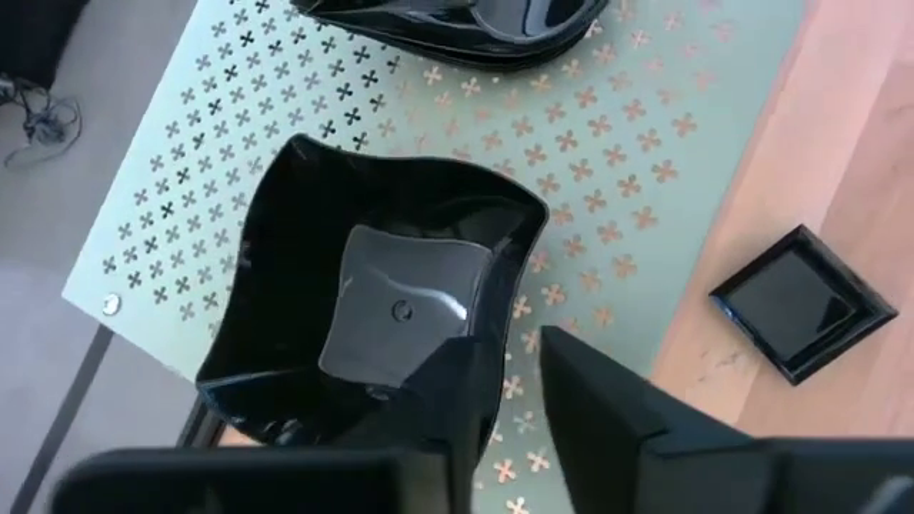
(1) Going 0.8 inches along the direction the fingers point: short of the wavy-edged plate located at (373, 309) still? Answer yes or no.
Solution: Yes.
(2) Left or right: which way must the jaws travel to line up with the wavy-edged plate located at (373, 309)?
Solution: Left.
